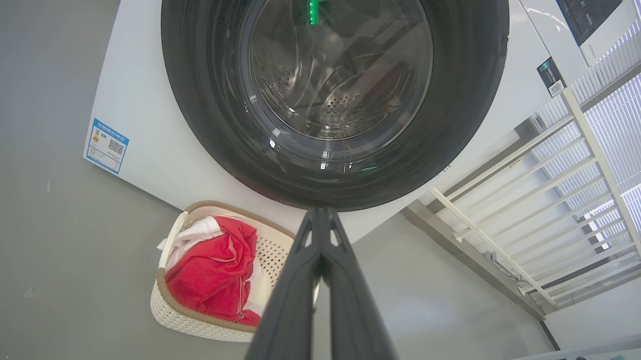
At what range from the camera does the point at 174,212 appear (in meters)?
0.60

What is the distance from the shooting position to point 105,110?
0.44 meters

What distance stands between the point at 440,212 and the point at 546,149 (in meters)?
0.79

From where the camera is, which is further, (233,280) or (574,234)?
(574,234)

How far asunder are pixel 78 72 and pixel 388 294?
128.3cm

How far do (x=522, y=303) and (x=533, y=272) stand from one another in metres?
0.31

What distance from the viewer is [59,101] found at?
0.57 meters

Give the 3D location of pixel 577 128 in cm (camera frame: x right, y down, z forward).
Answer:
(151.2, -39.3, 138.1)

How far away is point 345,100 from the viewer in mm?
441

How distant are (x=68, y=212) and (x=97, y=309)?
0.678ft

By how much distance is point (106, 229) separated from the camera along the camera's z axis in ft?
1.58

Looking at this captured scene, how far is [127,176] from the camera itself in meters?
0.53

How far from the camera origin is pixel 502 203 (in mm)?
1793

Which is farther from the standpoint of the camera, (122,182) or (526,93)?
(122,182)

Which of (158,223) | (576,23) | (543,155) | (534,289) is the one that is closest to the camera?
(576,23)

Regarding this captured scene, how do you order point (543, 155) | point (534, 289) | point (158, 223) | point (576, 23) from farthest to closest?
point (534, 289) > point (543, 155) > point (158, 223) > point (576, 23)

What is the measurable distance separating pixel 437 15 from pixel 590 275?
10.204 feet

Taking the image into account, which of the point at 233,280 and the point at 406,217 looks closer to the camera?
the point at 233,280

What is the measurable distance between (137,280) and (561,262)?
301.2cm

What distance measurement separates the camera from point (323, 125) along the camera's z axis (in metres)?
0.47

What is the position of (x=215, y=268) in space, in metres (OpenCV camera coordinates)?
(-0.185, 0.128, 0.418)

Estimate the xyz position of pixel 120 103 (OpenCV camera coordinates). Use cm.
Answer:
(-36.9, -16.6, 42.9)

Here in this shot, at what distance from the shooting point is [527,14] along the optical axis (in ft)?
1.09
